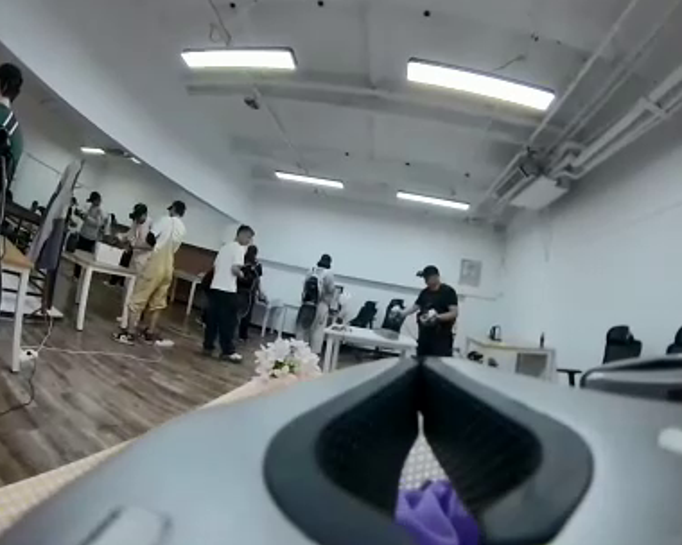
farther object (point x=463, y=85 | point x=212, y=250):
Point x=212, y=250
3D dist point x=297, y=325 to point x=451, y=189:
331 cm
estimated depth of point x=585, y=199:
235 cm
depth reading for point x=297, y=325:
412 cm
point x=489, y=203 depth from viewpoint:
423 cm
